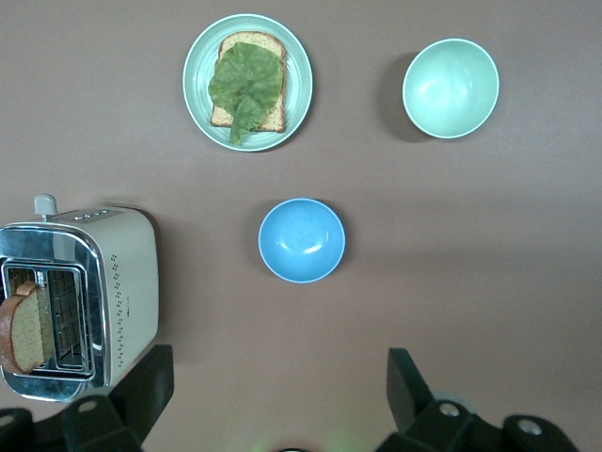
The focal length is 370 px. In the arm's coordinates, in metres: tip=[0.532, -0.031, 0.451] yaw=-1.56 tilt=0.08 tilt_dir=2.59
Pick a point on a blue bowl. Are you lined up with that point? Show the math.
Blue bowl: at (302, 233)
Where the gripper would land: (309, 225)
Offset right in the picture: about -0.013 m
Offset up in the picture: about -0.014 m
Picture right, in the arm's axes = (cos(yaw), sin(yaw)) = (cos(-1.56), sin(-1.56)) = (0.011, -1.000)
Picture up, in the arm's axes = (-sin(yaw), cos(yaw)) = (1.000, 0.011)
Move = offset right * picture right + offset up * picture up = -0.013 * (0.011, -1.000) + (-0.014) * (1.000, 0.011) = (-0.014, 0.013) m
Target = tip + move = (0.532, -0.031) + (-0.014, 0.013) = (0.518, -0.018) m
Length of the move = sqrt((-0.014)^2 + 0.013^2) = 0.019 m
Lined up (within 0.02 m)? 0.019 < 0.02, so yes
